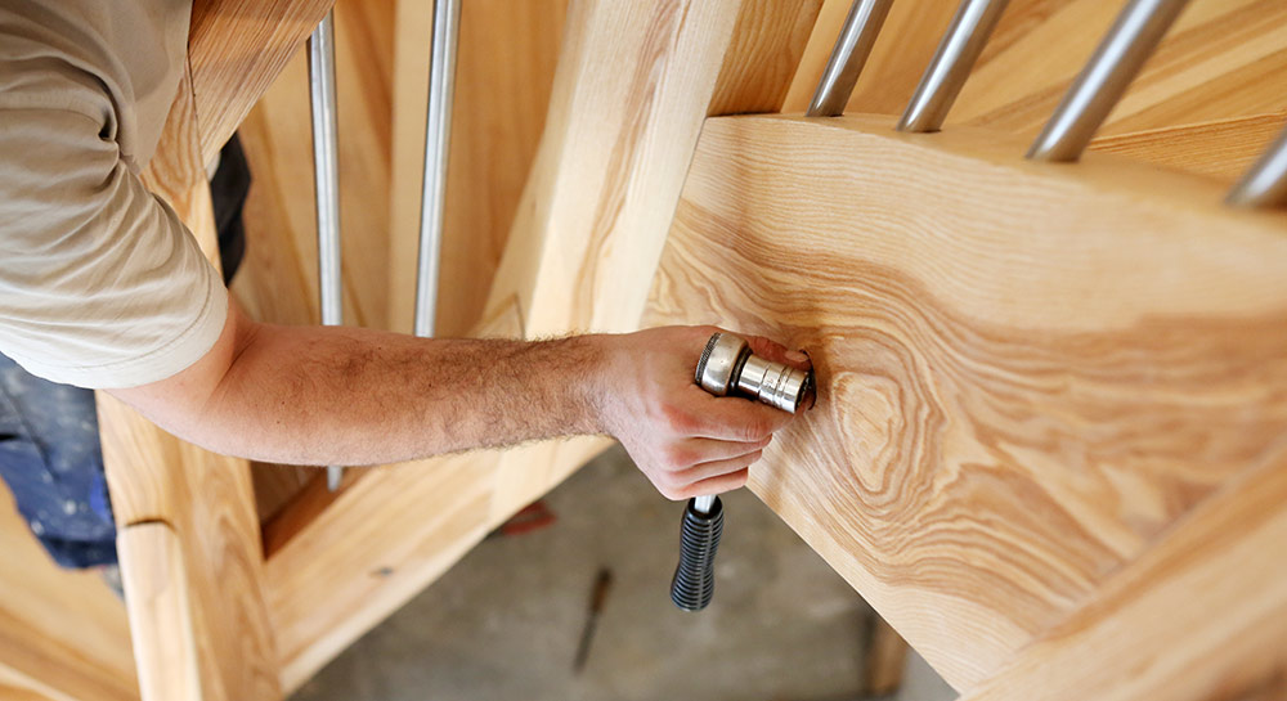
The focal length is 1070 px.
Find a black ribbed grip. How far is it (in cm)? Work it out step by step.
Position in the image: (696, 557)
Opposite edges: (687, 610), (716, 497)
Size in pixels = sqrt((716 - 687)^2 + (610 - 497)^2) = 117 px
True size ≈ 7.2 cm
Depth = focal length * true size / size in pixels = 1070 * 7.2 / 117 = 65.8 cm
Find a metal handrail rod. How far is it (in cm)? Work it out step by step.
Position in the image: (324, 176)
Opposite edges: (321, 22), (332, 489)
Size in pixels = sqrt((332 - 321)^2 + (489 - 22)^2) = 467 px
True size ≈ 32.5 cm
Depth = focal length * true size / size in pixels = 1070 * 32.5 / 467 = 74.5 cm
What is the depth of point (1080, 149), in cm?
42.1
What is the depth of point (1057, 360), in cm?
41.0
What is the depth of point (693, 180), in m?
0.613
